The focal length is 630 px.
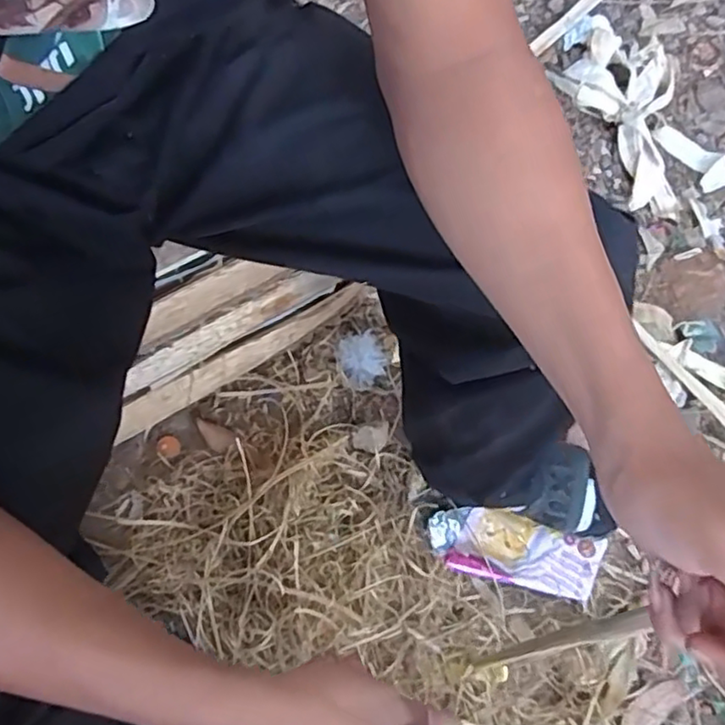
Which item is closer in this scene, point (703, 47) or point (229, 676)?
point (229, 676)

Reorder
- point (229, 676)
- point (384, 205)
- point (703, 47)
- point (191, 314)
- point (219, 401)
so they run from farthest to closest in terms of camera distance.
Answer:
1. point (703, 47)
2. point (219, 401)
3. point (191, 314)
4. point (384, 205)
5. point (229, 676)

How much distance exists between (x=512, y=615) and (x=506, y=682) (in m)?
0.08

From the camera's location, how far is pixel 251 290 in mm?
612

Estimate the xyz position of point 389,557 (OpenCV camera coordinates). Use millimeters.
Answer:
(33, 240, 771)

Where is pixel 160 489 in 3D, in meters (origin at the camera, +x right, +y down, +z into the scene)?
(-0.239, 0.150, 0.738)

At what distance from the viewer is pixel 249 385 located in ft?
2.71

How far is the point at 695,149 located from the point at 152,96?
35.32 inches

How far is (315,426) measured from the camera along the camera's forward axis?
32.29 inches

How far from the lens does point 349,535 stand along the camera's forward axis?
2.492 ft

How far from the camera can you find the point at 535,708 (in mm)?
721

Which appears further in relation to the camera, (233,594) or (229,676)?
(233,594)

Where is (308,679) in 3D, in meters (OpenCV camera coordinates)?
(-0.026, 0.155, 0.304)

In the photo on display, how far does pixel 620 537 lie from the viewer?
804 millimetres

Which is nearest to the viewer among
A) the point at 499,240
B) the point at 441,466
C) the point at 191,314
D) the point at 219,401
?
the point at 499,240

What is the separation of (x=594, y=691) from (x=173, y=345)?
595mm

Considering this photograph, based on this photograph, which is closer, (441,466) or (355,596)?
(441,466)

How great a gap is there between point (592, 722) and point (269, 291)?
591mm

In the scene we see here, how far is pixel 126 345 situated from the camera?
456mm

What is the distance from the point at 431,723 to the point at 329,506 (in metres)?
0.41

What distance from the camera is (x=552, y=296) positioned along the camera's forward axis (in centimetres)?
30.0

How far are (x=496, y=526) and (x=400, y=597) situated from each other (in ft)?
0.49

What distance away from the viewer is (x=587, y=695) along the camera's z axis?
0.71m
